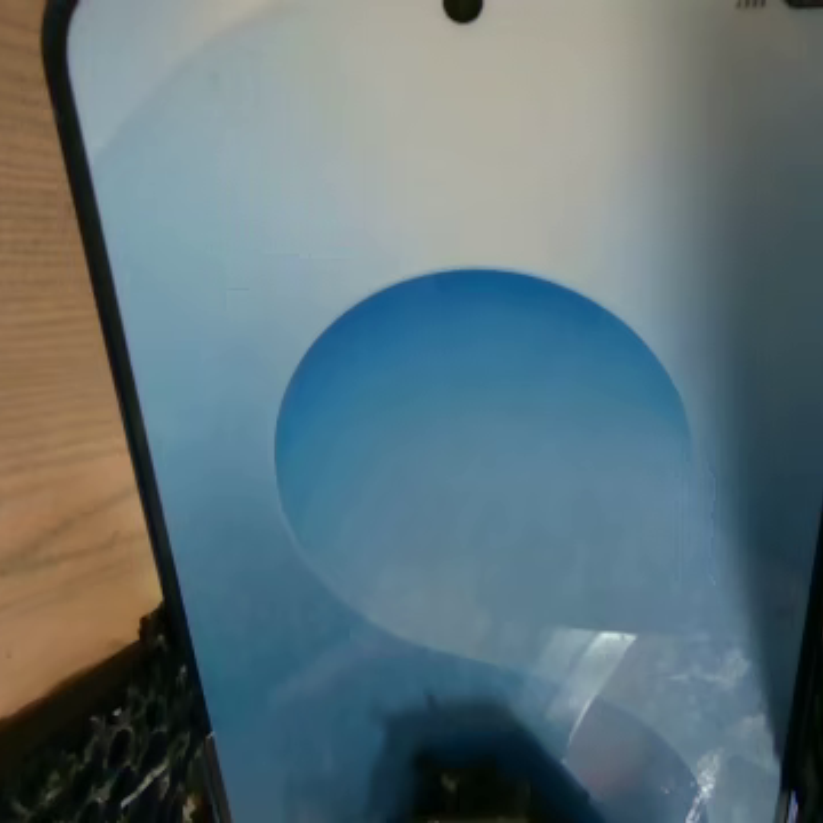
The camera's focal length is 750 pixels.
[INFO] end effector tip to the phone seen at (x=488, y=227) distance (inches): 2.2
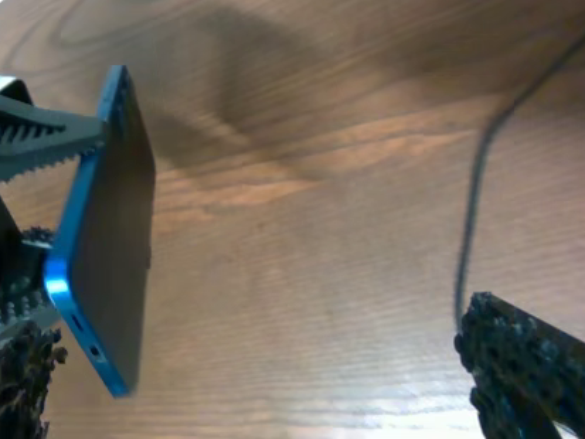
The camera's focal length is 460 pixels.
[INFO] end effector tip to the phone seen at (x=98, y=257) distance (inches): 3.5
